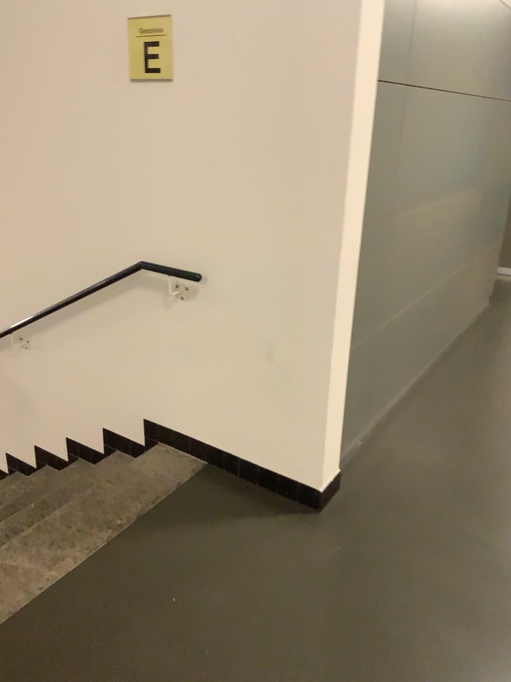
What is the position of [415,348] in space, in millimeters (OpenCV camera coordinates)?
(893, 86, 3148)

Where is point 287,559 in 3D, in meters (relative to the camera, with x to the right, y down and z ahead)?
(0.12, 0.81, 2.02)

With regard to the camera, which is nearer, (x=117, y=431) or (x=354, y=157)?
(x=354, y=157)

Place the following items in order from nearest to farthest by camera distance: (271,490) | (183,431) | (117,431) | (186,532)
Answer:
(186,532) < (271,490) < (183,431) < (117,431)

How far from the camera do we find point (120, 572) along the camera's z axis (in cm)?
194

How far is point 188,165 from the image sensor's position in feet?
7.04

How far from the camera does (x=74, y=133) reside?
2.43 metres

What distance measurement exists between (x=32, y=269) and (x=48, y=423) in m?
0.91

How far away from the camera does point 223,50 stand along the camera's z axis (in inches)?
76.2

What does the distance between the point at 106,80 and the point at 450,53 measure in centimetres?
165

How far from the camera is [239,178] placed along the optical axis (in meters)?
2.04

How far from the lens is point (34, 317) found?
3.01m

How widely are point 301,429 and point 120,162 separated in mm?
1309

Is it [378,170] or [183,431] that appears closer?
[378,170]

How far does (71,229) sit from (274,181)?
1129mm

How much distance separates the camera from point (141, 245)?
2.41m

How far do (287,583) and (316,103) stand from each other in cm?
158

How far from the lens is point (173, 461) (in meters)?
2.56

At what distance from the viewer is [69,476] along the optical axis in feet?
8.93

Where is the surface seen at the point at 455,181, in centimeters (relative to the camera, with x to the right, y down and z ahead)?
(109, -83, 307)

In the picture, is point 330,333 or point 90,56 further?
point 90,56

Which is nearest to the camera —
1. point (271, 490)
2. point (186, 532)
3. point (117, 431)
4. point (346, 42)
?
point (346, 42)

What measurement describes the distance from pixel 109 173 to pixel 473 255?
2.64 metres
